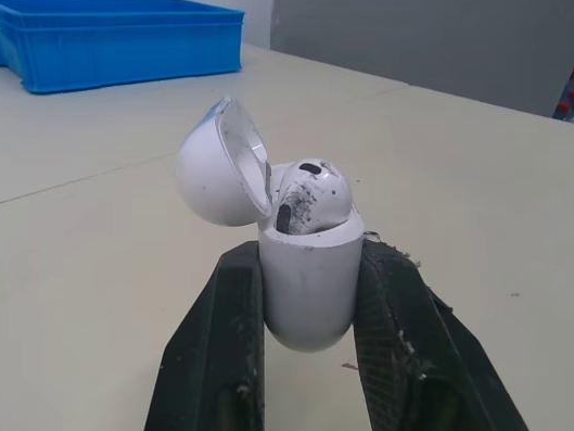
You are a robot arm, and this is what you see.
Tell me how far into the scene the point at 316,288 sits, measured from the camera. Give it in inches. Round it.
3 in.
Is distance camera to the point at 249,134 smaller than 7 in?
Yes.
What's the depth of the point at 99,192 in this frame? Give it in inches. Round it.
11 in.
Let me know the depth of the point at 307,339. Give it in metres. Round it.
0.08 m.
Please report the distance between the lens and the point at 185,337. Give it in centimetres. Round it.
7 cm.
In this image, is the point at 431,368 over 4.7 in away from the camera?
No.
